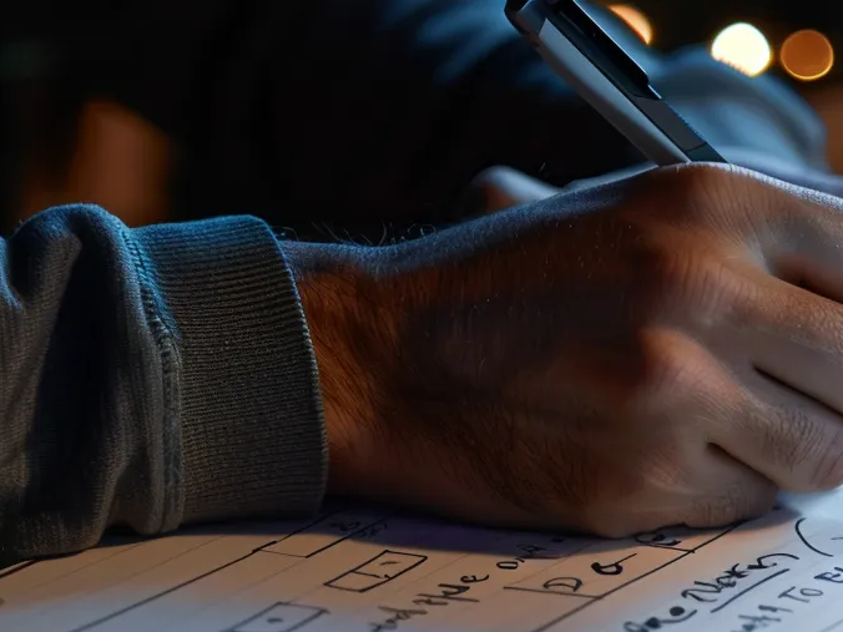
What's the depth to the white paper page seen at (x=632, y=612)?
It's roughly 54.2 centimetres from the lens.
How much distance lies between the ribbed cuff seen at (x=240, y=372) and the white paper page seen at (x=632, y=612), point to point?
Best guess: 10.8 centimetres.
